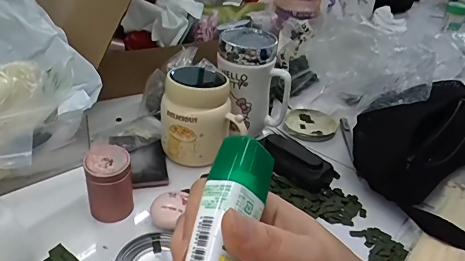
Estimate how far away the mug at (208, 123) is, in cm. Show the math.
Endpoints: (196, 66), (196, 167)
True size ≈ 12.5 cm
Size in pixels = 167 - 66 = 101 px
Focal length ≈ 400 px
Depth = focal length * true size / size in pixels = 400 * 12.5 / 101 = 49.5 cm
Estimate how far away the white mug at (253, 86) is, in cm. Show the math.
Endpoints: (241, 27), (273, 127)
True size ≈ 14.2 cm
Size in pixels = sqrt((273 - 241)^2 + (127 - 27)^2) = 105 px
Depth = focal length * true size / size in pixels = 400 * 14.2 / 105 = 54.1 cm
